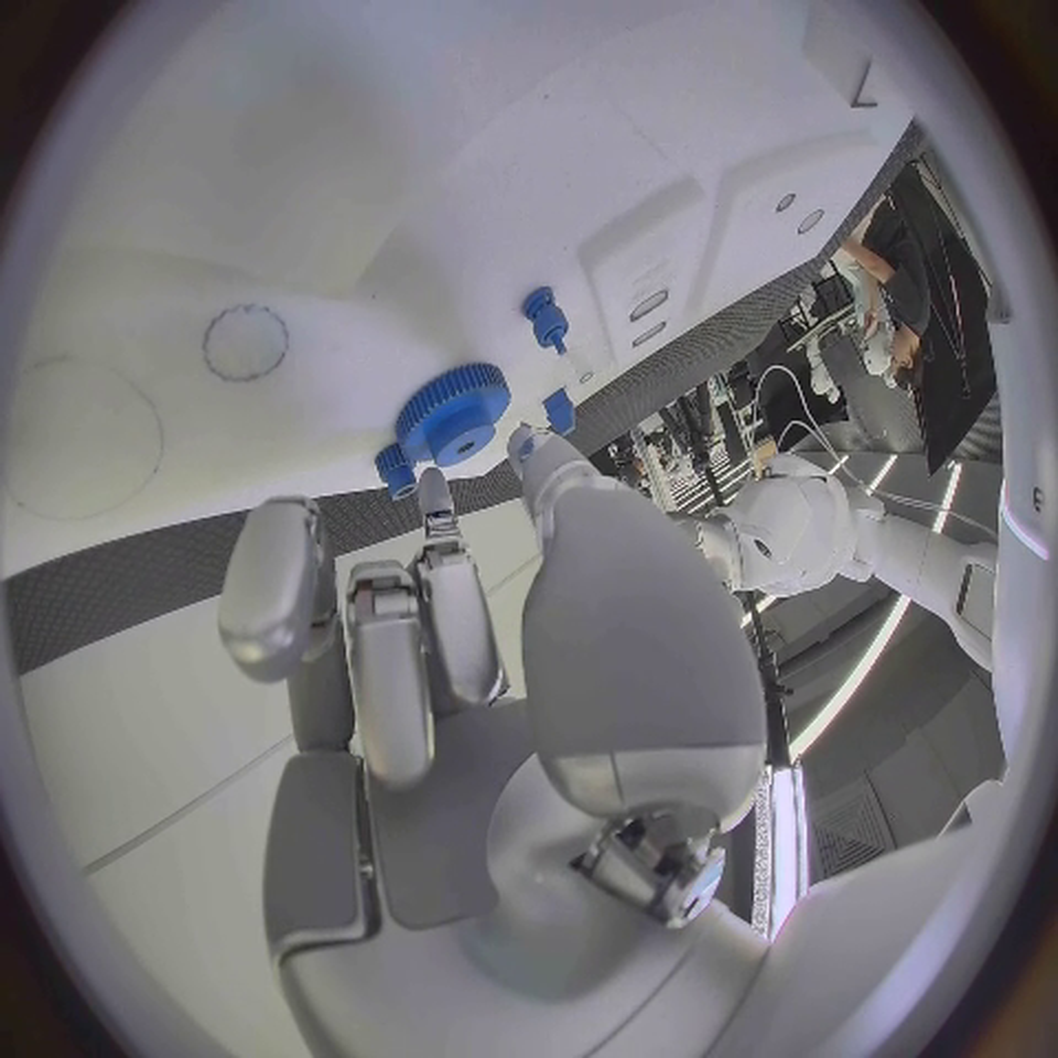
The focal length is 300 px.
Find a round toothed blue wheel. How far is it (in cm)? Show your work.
Location: (452, 417)
Edges: (404, 449), (505, 382)
Size in the image = √((505 - 404)² + (449 - 382)²) = 121 px
Real size ≈ 5.4 cm
Depth = focal length · real size / size in the image = 300 · 5.4 / 121 = 13.4 cm
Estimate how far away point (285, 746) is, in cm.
74.0
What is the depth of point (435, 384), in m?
0.12
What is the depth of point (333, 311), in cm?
6.3
